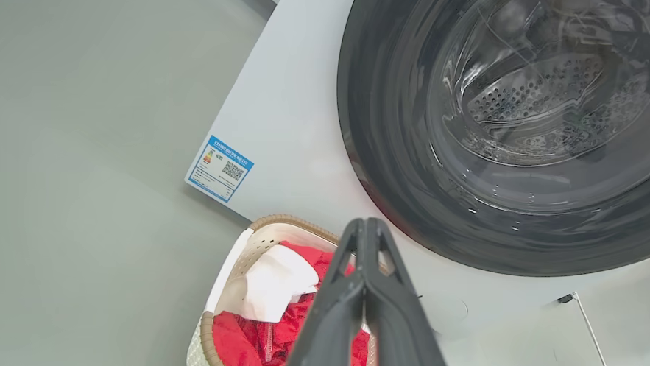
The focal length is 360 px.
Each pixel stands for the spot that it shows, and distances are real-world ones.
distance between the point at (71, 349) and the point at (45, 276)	3.9 in
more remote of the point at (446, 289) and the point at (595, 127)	the point at (446, 289)
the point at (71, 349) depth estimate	16.8 in
